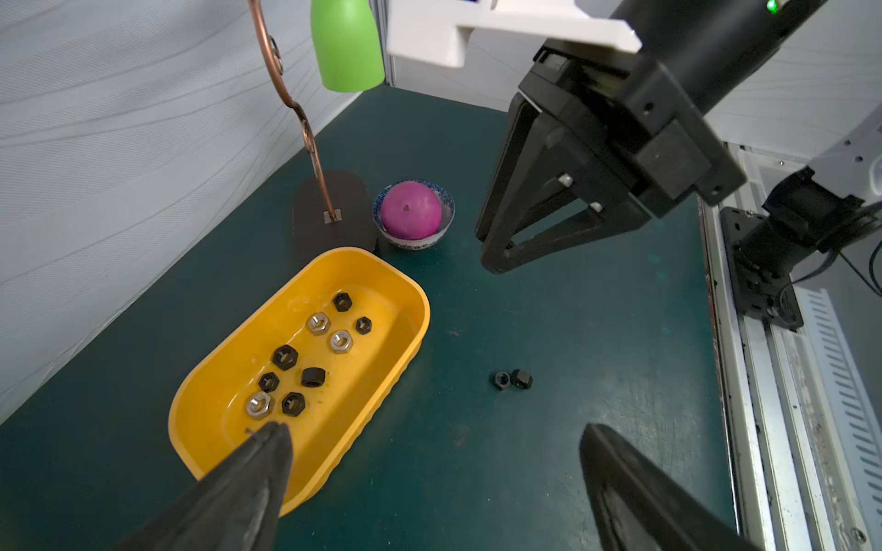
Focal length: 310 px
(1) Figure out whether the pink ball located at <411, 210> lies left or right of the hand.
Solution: left
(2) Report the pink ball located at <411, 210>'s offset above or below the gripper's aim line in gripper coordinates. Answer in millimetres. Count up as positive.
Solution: -30
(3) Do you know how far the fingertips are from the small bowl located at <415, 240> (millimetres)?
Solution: 322
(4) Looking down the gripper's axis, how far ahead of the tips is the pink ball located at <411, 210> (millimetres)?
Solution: 324
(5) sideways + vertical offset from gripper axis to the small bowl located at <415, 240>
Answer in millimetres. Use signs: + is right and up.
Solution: -27, -66
